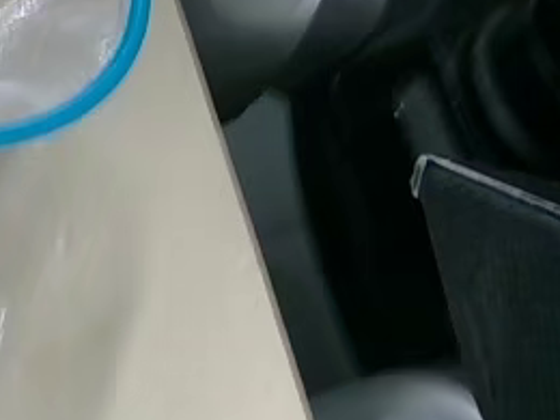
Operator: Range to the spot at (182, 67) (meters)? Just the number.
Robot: 0.268
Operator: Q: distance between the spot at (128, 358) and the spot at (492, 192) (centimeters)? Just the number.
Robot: 14.8
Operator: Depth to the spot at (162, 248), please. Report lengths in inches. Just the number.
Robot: 9.5
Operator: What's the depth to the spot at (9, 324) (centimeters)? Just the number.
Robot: 21.3
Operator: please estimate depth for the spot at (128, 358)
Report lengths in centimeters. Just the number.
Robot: 22.2
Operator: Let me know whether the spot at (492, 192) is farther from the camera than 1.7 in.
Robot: yes
